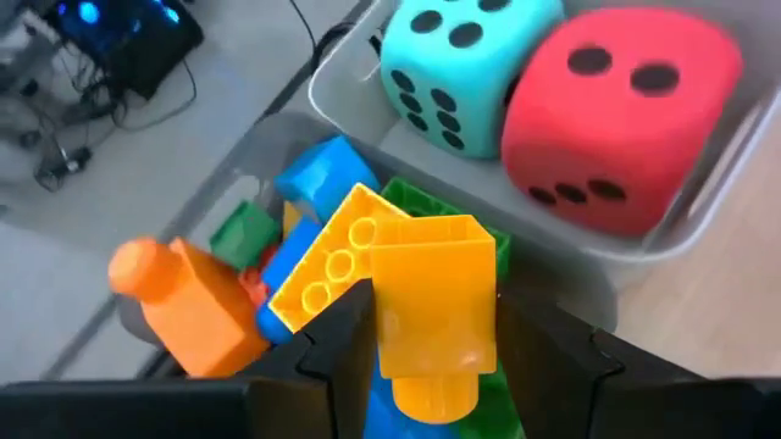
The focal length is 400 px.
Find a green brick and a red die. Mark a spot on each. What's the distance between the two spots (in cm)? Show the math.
Green brick: pixel (248, 232), depth ≈ 20.6 cm
Red die: pixel (632, 73), depth ≈ 16.0 cm
Gap in the image plane ≈ 18.6 cm
Depth gap = 20.6 - 16.0 = 4.6 cm
Straight-line distance = sqrt(gap in the image plane^2 + depth gap^2) = sqrt(18.6^2 + 4.6^2) = 19.2 cm
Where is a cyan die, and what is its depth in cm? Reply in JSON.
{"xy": [459, 44], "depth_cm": 19.5}
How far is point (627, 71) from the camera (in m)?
0.161
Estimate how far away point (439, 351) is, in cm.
10.4
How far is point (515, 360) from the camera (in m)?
0.086
